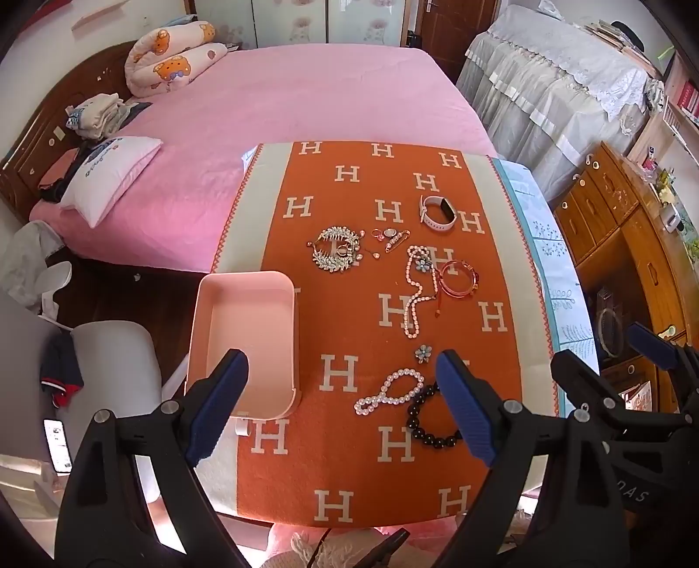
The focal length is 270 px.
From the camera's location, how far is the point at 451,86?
101.6 cm

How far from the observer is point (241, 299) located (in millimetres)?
342

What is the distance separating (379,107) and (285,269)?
79.2 centimetres

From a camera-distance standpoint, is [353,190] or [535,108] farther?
[535,108]

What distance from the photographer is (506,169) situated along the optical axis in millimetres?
505

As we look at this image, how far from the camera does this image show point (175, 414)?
0.069 metres

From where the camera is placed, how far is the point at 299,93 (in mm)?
907

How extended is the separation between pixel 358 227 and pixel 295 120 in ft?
2.005

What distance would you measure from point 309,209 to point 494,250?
0.313 meters

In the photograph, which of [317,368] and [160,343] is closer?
[317,368]

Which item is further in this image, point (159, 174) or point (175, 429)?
point (159, 174)

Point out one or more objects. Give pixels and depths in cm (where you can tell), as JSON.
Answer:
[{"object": "empty pink tray", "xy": [245, 337], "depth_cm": 32.1}, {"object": "orange H-patterned cloth", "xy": [350, 306], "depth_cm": 34.6}, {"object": "white chair", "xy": [114, 358]}, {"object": "phone", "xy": [57, 444]}]

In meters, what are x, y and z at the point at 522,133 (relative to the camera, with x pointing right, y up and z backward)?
(1.025, 0.814, -1.118)

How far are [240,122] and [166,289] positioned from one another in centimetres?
82.0

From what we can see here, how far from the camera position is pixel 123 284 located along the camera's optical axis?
3.512 ft

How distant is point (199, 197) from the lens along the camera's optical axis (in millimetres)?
626

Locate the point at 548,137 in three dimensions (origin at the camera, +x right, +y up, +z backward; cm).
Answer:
(101.5, 68.5, -90.6)

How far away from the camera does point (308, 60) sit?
46.07 inches
